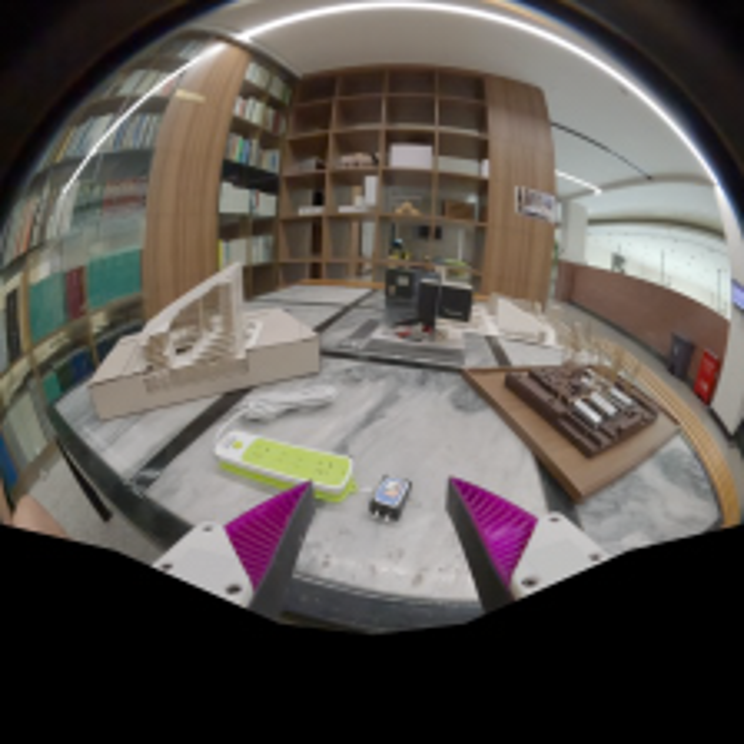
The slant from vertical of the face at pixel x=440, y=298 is 3 deg.
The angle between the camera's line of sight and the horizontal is 25 deg.
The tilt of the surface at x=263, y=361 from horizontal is 89 deg.
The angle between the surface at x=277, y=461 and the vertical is 89 deg.
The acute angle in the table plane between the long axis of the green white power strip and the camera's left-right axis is 12 deg.
